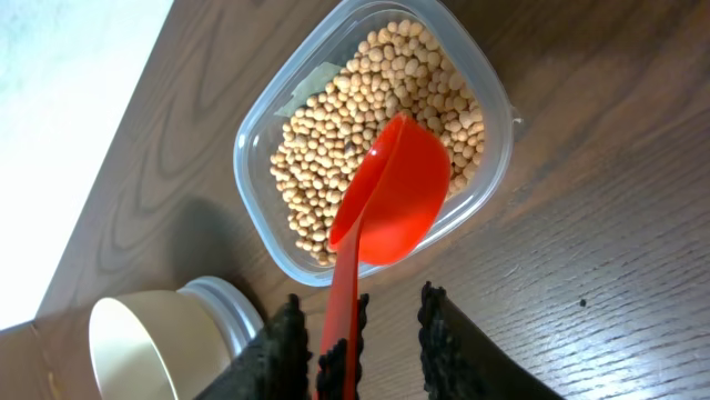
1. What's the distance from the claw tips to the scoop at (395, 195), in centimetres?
The straight-line distance between the gripper tips and the scoop at (395, 195) is 5.6 cm.
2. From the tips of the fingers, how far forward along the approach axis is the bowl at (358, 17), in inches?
Depth-wise, along the approach, the bowl at (358, 17) lies in front of the fingers by 4.9 in.
